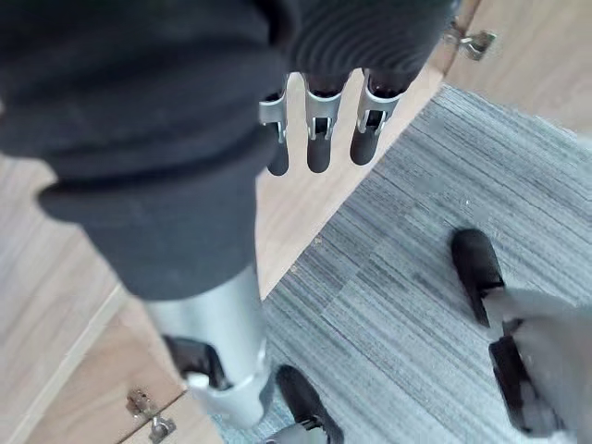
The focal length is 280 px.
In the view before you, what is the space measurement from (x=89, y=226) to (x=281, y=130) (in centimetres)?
12.0

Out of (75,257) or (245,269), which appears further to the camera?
(75,257)

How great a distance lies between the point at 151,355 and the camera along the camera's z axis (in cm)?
59.2

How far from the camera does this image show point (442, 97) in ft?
1.836

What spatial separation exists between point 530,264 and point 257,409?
585mm

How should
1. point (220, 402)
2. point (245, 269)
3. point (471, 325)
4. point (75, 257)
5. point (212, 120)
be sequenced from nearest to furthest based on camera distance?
point (212, 120) < point (245, 269) < point (220, 402) < point (75, 257) < point (471, 325)

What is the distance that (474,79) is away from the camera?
47.5cm

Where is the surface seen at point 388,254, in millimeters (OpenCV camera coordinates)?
(203, 45, 567)

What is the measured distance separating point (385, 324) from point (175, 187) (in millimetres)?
580

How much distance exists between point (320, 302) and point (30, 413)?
0.475m

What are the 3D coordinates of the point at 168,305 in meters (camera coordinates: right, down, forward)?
(-0.036, 0.022, 0.084)

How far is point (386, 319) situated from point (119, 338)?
546mm

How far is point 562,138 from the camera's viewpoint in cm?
49.9

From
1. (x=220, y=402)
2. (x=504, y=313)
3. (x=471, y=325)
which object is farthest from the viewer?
(x=471, y=325)

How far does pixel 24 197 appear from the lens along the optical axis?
20.4 centimetres

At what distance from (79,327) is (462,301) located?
58.2cm

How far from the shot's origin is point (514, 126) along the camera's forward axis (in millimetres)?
521

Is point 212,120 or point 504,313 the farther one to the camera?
point 504,313

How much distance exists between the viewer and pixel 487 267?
49.1cm

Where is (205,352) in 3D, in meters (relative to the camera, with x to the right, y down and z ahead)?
(-0.028, 0.041, 0.095)

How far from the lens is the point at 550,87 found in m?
0.402

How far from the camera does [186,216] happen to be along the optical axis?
0.067m

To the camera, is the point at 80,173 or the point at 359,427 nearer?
the point at 80,173
